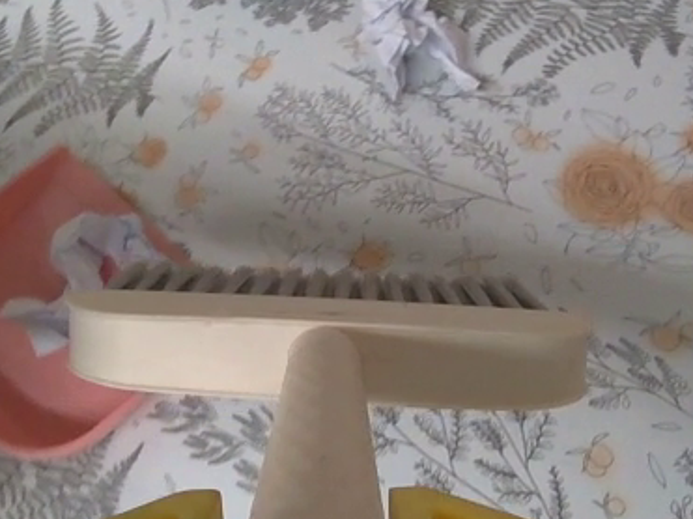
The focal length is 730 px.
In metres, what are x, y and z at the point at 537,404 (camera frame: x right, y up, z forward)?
(0.052, -0.040, 0.206)

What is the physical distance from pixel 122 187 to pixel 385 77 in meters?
0.156

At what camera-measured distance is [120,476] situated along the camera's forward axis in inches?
13.05

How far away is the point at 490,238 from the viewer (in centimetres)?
35.7

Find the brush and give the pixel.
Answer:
(325, 346)

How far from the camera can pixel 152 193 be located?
38.9 centimetres

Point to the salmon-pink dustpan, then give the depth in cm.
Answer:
(8, 376), 35.1 cm

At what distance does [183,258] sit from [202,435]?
0.300 ft

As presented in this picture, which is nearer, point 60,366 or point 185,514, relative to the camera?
point 185,514

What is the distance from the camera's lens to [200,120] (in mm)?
404

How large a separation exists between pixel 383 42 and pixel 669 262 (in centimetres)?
17.1

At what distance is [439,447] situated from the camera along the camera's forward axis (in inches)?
12.67

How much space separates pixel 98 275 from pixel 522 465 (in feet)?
0.738

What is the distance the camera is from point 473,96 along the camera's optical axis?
1.276ft

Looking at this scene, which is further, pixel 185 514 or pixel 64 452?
pixel 64 452

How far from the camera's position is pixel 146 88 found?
418 mm

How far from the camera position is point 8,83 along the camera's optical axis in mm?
433

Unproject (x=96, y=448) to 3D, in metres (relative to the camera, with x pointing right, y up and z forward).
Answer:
(-0.118, -0.090, 0.338)

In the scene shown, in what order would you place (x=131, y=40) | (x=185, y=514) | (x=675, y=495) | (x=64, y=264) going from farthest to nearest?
(x=131, y=40) → (x=64, y=264) → (x=675, y=495) → (x=185, y=514)
